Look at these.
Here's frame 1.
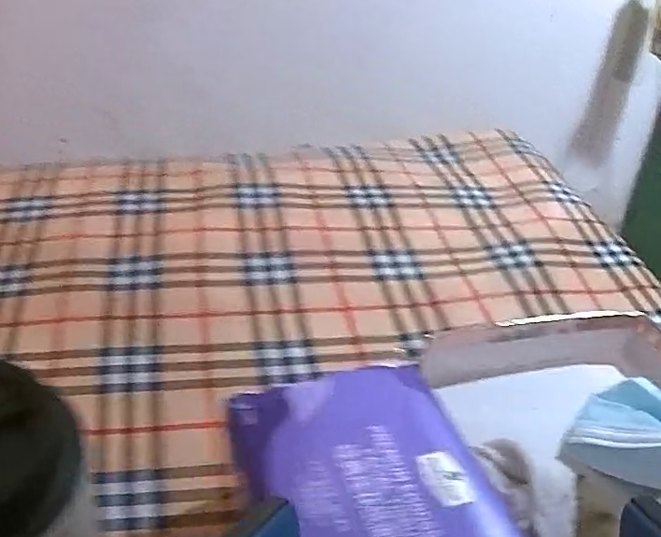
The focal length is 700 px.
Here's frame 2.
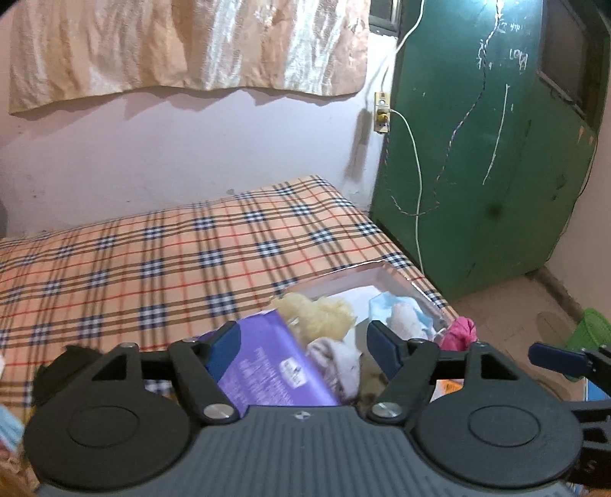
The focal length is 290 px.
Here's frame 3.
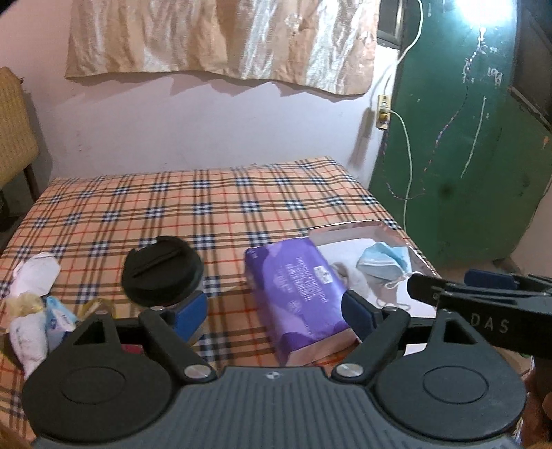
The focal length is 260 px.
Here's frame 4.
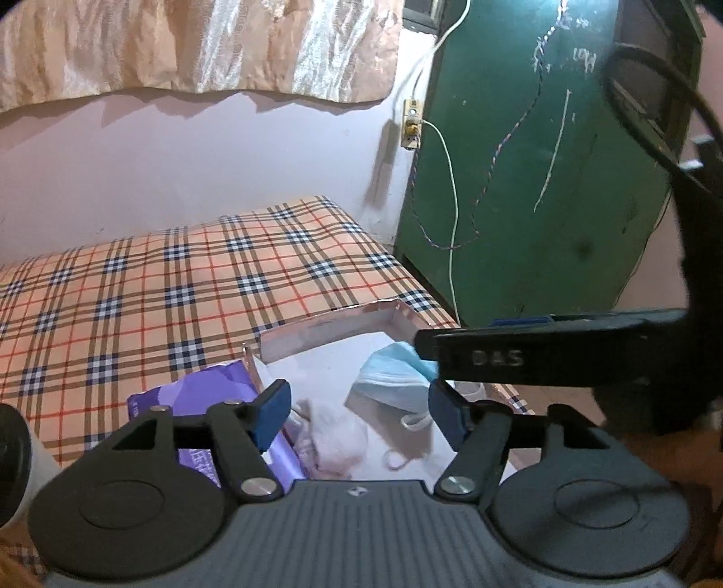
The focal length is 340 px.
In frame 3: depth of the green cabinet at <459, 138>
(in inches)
26.7
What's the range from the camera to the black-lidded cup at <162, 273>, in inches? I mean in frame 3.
8.5
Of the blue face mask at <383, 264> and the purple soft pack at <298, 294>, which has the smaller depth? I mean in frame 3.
purple soft pack
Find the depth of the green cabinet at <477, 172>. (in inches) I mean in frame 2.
26.9
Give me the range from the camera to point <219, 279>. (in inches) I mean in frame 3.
14.7
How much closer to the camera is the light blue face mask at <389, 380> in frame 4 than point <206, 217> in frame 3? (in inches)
7.6
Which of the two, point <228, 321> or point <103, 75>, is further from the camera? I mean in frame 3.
point <103, 75>
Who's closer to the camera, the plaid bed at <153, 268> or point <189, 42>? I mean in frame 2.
plaid bed at <153, 268>
